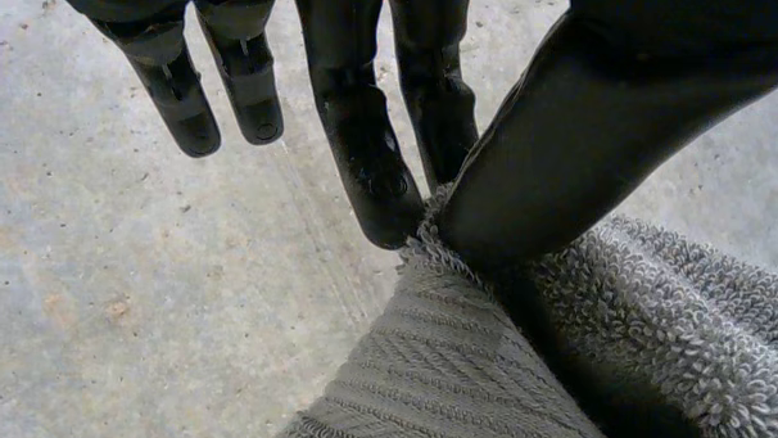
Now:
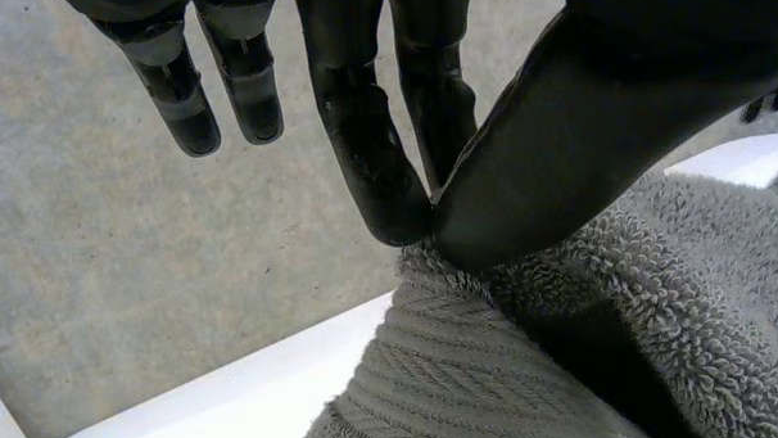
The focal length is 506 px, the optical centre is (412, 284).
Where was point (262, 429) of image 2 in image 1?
out of view
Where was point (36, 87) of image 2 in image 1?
[10, 361]
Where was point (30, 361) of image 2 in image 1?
out of view
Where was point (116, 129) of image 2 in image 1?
[96, 391]
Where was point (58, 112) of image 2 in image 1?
[32, 383]
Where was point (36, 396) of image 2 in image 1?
out of view
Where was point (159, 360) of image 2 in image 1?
out of view
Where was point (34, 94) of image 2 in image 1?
[7, 368]
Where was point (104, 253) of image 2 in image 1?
out of view
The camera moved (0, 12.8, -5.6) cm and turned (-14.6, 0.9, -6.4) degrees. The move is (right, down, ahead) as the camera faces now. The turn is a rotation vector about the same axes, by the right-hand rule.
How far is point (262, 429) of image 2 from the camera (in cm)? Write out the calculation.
Same point in image 1: out of view, so can't triangulate
Estimated depth ≈ 48.5 cm
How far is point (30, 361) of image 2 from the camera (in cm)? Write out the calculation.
Same point in image 1: out of view, so can't triangulate
Estimated depth ≈ 63.1 cm
